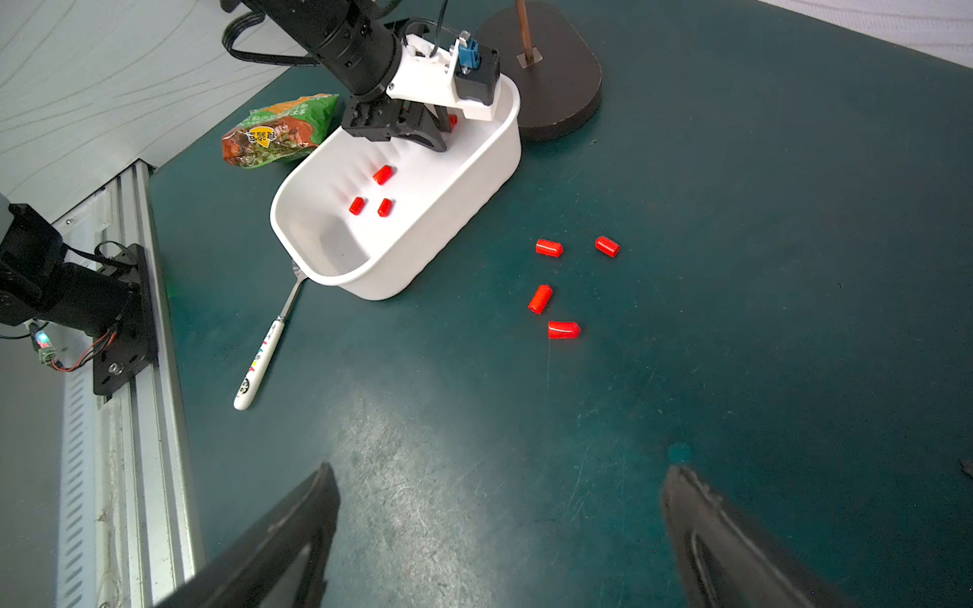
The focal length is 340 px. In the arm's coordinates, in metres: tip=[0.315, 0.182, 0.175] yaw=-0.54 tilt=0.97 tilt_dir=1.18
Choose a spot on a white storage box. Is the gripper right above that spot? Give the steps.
White storage box: pixel (346, 252)
Where the gripper would land: (545, 493)
Gap right in the picture ~ -0.202 m
Gap up in the picture ~ 0.216 m
Picture right, in the arm's axes = (cos(yaw), sin(yaw)) = (cos(-0.54), sin(-0.54)) = (0.858, -0.514)
Picture up, in the arm's axes = (-sin(yaw), cos(yaw)) = (0.514, 0.858)
Move = gap right * picture right + gap up * picture up = -0.202 * (0.858, -0.514) + 0.216 * (0.514, 0.858) = (-0.062, 0.289) m
Goal = tip + move = (0.315, 0.182) + (-0.062, 0.289) = (0.253, 0.471) m
Length of the move = sqrt((-0.062)**2 + 0.289**2) = 0.296 m
Lined up (within 0.02 m)? 0.296 >= 0.02, so no
